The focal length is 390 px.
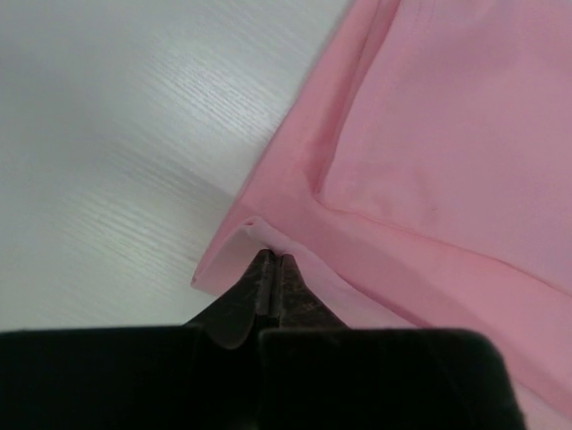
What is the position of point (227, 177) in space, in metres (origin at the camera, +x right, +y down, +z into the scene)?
(-0.031, -0.020, 0.208)

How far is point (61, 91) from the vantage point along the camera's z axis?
7.76 inches

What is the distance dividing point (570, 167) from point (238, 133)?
19.0cm

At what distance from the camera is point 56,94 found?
197 mm

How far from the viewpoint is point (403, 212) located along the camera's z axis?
20.2cm

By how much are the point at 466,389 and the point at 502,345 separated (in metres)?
0.238

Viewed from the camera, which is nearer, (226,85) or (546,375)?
(226,85)

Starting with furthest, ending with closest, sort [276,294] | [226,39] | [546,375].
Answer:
[546,375] > [226,39] > [276,294]

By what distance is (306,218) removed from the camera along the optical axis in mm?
202

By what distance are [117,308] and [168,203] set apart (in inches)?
2.56

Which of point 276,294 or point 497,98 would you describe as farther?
point 497,98

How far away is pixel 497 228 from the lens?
21.5 cm

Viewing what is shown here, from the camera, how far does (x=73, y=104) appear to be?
198mm

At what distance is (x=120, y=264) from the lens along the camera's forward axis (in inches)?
8.32

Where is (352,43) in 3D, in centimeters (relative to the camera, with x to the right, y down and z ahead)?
(3.5, -9.0, 20.3)

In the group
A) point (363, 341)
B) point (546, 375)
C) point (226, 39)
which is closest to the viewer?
point (363, 341)

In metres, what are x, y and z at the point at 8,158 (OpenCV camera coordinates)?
(-0.142, -0.029, 0.200)

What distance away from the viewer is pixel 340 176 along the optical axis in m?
0.196

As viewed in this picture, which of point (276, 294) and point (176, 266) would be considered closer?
point (276, 294)

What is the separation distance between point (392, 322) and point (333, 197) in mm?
80

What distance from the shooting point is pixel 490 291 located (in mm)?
221

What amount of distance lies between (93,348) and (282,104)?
7.32 inches

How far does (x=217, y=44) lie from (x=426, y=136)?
119 millimetres
